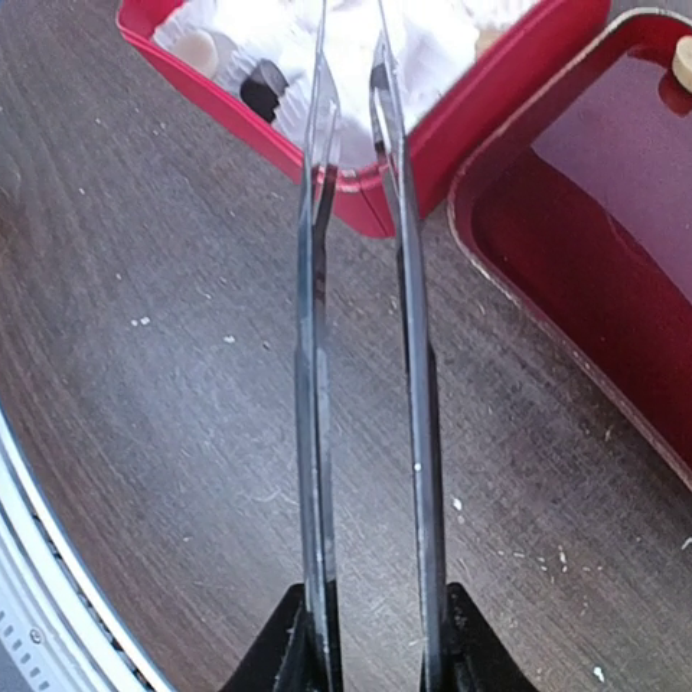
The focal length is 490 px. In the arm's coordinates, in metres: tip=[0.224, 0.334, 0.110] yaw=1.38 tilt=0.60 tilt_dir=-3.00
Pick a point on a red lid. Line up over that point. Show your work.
Red lid: at (642, 209)
Where the gripper would land: (376, 603)
Error right in the picture ≈ 0.096 m
Error up in the picture ≈ 0.119 m
Picture right, in the arm's axes = (cos(yaw), sin(yaw)) = (cos(1.38), sin(1.38)) = (0.190, 0.982)
Picture up, in the arm's axes = (-sin(yaw), cos(yaw)) = (-0.982, 0.190)
Move = error right · picture right + error up · picture up = 0.096 · (0.190, 0.982) + 0.119 · (-0.982, 0.190) = (-0.099, 0.117) m
New position = tip + move = (0.224, 0.334) + (-0.099, 0.117) = (0.125, 0.451) m
Distance to move = √((-0.099)² + 0.117²) = 0.153 m
Lined up before moving (within 0.02 m)? 0.153 ≥ 0.02, so no
